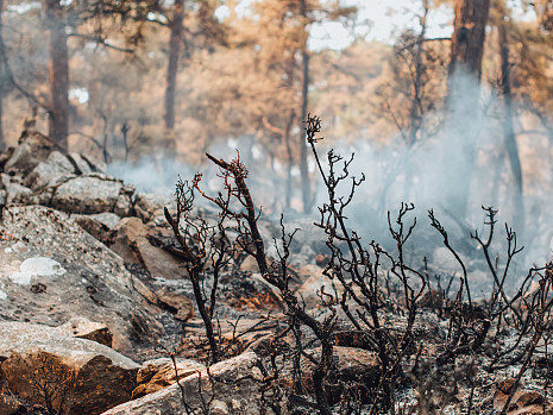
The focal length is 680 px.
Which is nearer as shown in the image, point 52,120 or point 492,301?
point 492,301

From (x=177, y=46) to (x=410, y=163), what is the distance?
8.92m

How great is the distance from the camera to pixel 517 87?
18714 mm

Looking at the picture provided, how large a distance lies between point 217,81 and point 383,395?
21837mm

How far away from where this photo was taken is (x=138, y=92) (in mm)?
29938

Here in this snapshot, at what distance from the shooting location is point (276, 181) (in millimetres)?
36456

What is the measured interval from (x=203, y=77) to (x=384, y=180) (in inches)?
494

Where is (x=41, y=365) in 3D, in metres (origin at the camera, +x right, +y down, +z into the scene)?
(-1.16, 0.78, 3.45)

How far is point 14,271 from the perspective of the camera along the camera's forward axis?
491 centimetres

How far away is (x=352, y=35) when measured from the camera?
23376 mm

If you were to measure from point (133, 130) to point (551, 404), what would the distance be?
22534 millimetres

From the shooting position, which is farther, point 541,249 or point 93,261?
point 541,249

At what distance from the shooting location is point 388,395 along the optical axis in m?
2.64

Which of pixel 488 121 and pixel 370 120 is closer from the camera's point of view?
pixel 488 121

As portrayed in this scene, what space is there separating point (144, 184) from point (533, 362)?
11314 millimetres

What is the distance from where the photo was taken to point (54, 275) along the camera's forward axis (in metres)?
5.03

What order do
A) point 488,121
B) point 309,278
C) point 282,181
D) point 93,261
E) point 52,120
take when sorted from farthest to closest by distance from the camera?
1. point 282,181
2. point 488,121
3. point 52,120
4. point 309,278
5. point 93,261

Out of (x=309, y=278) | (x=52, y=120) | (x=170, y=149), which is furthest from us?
(x=170, y=149)

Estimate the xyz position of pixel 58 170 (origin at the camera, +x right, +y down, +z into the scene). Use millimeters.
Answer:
(-2662, -443, 8726)

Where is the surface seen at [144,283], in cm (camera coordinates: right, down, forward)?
(-124, 72, 656)

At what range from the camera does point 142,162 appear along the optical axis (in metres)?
20.4

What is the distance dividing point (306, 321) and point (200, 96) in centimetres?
2487

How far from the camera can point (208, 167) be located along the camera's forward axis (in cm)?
2577
